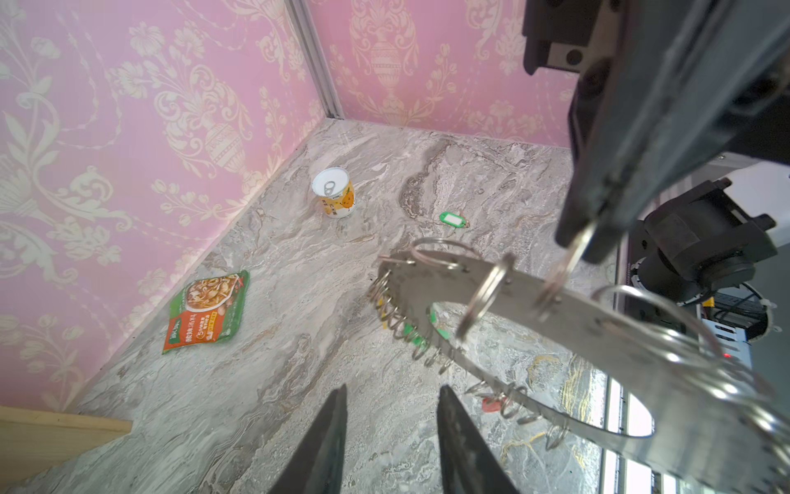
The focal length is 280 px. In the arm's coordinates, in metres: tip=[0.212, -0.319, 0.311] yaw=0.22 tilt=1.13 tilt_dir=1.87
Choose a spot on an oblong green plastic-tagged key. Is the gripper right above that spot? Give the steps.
Oblong green plastic-tagged key: at (451, 218)
Spot straight below the gripper: (434, 451)
Error right in the image ≈ 0.066 m
Error up in the image ≈ 0.327 m
Image right, in the arm's axes = (cos(yaw), sin(yaw)) = (cos(0.22), sin(0.22)) = (0.976, 0.218)
Image up, in the arm's axes = (-sin(yaw), cos(yaw)) = (-0.218, 0.976)
Move = error right * image right + error up * image up = 0.066 * (0.976, 0.218) + 0.327 * (-0.218, 0.976) = (-0.007, 0.334) m
Goal = tip + move = (0.212, -0.319) + (-0.007, 0.334) = (0.205, 0.015) m
Distance to move = sqrt((-0.007)^2 + 0.334^2) = 0.334 m
Lined up (within 0.02 m)? 0.334 >= 0.02, so no
